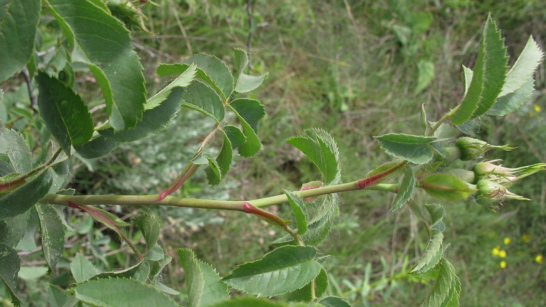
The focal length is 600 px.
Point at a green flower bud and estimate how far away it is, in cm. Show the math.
Pixel: (506, 171)
Opposite edges: (472, 170), (544, 169)
Size in pixels = √((544 − 472)² + (170 − 169)²) = 72 px
True size ≈ 2.0 cm
Distance = focal length × true size / size in pixels = 600 × 2.0 / 72 = 16.7 cm
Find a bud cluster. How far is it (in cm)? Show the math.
Pixel: (491, 172)
Opposite edges: (456, 147), (528, 198)
Size in pixels = √((528 − 456)² + (198 − 147)²) = 88 px
True size ≈ 2.5 cm
Distance = focal length × true size / size in pixels = 600 × 2.5 / 88 = 17.0 cm
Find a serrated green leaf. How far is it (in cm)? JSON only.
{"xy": [104, 54], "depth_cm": 14.4}
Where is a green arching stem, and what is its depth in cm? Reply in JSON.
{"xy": [199, 201], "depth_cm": 17.8}
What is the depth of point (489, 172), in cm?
16.7
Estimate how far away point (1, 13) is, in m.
0.134
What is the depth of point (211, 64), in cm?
19.4
